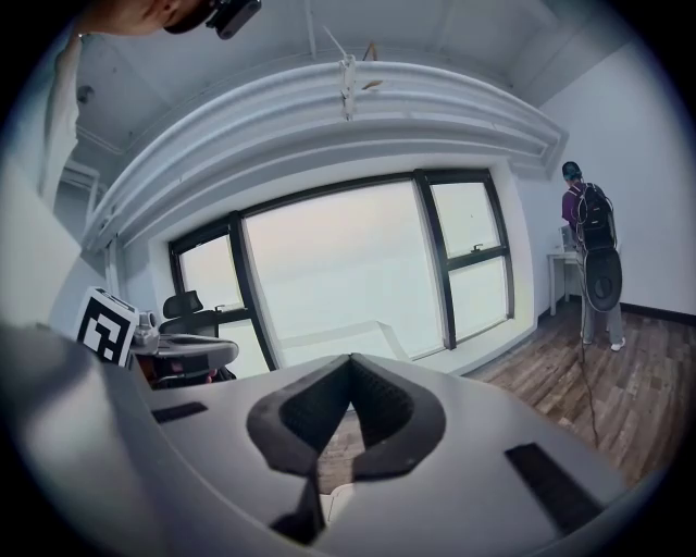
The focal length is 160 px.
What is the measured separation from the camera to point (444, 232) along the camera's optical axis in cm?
137.7

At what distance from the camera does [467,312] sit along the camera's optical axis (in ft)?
4.729

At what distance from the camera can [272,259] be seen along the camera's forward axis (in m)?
1.355

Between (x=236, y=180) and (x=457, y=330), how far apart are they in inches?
92.96

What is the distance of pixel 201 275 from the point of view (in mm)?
1311

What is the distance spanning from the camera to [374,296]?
1.401 m

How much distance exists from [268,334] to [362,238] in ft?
3.937

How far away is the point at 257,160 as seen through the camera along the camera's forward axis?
3.181 feet

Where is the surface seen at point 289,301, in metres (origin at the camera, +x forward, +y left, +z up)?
(1.376, 0.530, -0.251)

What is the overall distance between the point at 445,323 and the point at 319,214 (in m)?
1.509

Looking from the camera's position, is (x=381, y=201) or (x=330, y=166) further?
(x=381, y=201)

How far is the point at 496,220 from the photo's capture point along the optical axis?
4.508ft

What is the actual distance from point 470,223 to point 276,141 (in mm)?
1826

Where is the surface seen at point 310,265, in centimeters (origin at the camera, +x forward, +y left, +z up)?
(137.0, 33.9, 6.2)

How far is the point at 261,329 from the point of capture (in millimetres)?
1287

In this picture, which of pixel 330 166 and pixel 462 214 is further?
pixel 462 214

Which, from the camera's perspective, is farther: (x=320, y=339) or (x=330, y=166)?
(x=320, y=339)

